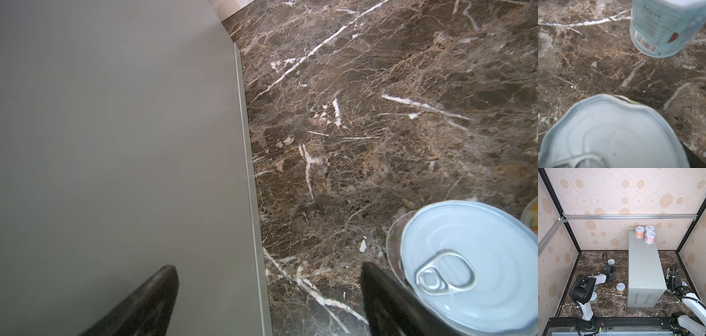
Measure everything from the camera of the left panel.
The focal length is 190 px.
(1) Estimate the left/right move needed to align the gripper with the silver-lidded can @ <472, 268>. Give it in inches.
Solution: 5.0 right
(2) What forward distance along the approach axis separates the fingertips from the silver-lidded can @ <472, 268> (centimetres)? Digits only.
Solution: 1.5
